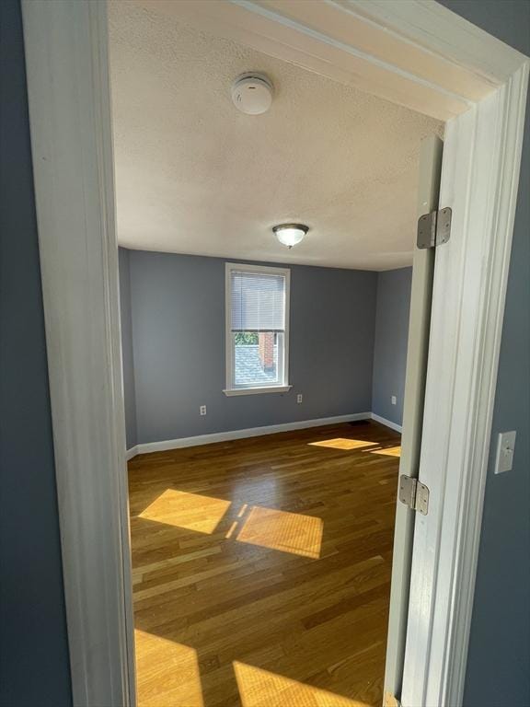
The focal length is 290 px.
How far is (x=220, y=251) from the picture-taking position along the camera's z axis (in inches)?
129

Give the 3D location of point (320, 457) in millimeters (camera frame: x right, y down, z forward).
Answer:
(653, 1224, 3424)

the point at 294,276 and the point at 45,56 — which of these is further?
the point at 294,276

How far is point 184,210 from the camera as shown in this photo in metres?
2.06

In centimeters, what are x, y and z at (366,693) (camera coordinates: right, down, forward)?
(43, 145, 125)

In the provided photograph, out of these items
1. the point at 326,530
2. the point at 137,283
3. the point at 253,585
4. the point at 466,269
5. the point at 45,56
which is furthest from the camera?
the point at 137,283

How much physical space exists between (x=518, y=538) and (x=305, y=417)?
137 inches

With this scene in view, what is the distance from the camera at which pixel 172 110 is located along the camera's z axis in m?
1.09

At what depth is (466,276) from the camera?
0.73 metres

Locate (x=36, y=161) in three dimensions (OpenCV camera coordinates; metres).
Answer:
(-0.29, -0.24, 0.37)

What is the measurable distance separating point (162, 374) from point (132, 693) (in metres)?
3.15

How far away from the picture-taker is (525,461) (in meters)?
0.87

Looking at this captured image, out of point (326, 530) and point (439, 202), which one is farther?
point (326, 530)

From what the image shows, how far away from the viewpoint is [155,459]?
3322mm

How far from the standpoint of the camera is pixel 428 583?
0.85 metres

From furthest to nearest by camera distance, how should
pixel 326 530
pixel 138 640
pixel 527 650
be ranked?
pixel 326 530, pixel 138 640, pixel 527 650

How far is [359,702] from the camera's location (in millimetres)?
1218

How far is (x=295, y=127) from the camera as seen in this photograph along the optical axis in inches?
46.5

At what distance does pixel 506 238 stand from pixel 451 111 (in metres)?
0.34

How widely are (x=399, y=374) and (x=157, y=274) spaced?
3.54 m

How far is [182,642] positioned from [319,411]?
10.9ft

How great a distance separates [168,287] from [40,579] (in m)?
3.28

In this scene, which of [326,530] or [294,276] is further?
[294,276]
